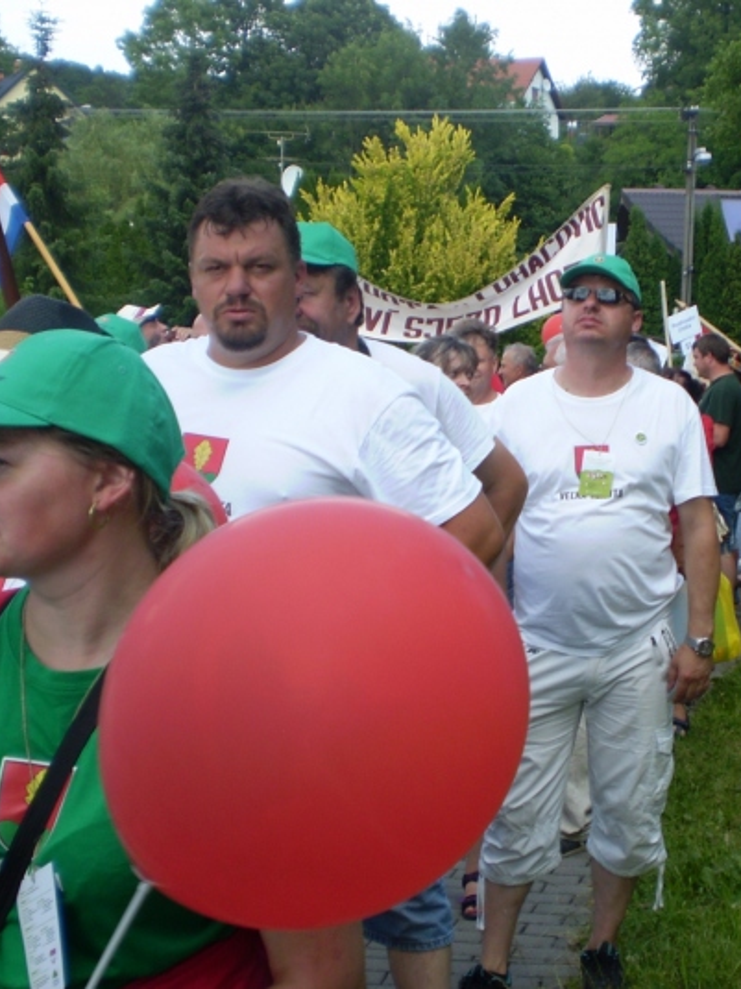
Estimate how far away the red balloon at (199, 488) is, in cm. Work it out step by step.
Edge pixels: (176, 468), (226, 523)
Real size ~ 12.3 cm
Apparent size = sqrt((226 - 176)**2 + (523 - 468)**2) = 74 px
Focal length ~ 1530 px
Depth = focal length * real size / apparent size = 1530 * 12.3 / 74 = 254.3 cm
